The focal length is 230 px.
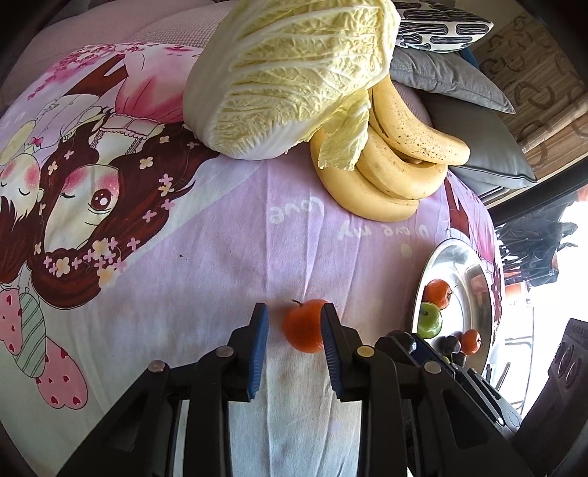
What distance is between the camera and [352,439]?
148 millimetres

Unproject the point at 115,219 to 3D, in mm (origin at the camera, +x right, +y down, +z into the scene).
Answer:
(-132, -25, 129)

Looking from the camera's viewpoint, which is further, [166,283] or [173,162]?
[173,162]

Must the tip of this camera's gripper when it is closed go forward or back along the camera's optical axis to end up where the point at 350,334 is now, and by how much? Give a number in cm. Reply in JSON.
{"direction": "back", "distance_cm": 3.9}

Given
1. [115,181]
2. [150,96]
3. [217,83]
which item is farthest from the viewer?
[150,96]

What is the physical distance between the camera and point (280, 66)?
0.080m

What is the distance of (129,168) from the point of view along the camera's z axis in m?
0.137

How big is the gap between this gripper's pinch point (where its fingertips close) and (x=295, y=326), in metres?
0.015

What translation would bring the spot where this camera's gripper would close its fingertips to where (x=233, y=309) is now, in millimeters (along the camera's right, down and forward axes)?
(-40, 5, 17)

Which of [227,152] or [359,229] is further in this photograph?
[359,229]

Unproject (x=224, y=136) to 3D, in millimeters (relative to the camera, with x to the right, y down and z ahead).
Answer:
(-48, -81, 137)

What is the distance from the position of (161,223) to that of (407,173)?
20.9 cm

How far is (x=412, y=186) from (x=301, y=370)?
18.6cm

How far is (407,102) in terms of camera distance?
0.355 metres

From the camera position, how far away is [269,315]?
157mm

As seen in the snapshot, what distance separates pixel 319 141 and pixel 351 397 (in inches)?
6.73

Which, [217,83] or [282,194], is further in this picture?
[282,194]

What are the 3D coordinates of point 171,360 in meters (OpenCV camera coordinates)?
(-0.081, 0.072, 0.122)

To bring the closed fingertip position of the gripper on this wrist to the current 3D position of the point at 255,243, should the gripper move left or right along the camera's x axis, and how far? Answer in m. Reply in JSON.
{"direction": "left", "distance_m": 0.027}

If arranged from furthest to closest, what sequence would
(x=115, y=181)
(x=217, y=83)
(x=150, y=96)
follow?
(x=150, y=96)
(x=115, y=181)
(x=217, y=83)

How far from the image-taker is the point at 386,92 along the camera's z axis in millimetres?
124

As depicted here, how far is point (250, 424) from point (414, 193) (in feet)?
0.800

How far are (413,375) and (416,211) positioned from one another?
24.9 cm

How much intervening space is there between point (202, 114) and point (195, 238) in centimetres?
8.7

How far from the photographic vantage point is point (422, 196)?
196 mm

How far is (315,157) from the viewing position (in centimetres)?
17.5

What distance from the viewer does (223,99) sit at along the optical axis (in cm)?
10.4
